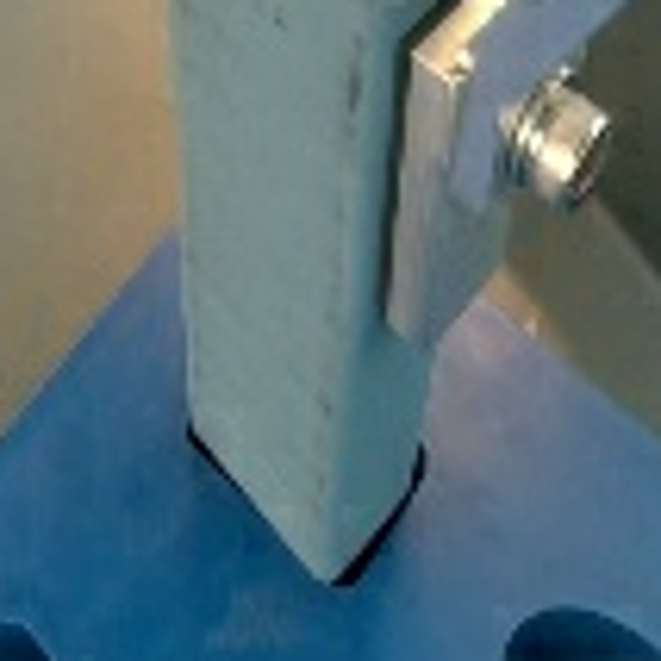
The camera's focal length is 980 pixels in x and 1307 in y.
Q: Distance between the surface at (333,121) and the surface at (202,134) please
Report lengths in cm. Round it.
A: 3 cm or so.
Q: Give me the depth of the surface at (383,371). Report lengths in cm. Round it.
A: 16 cm, roughly.
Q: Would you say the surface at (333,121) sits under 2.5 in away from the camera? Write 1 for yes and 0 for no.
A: 0
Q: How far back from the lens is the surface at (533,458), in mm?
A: It's roughly 198 mm from the lens.
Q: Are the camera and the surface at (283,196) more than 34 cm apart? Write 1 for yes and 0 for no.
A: 0
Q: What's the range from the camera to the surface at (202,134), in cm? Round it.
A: Approximately 14 cm.
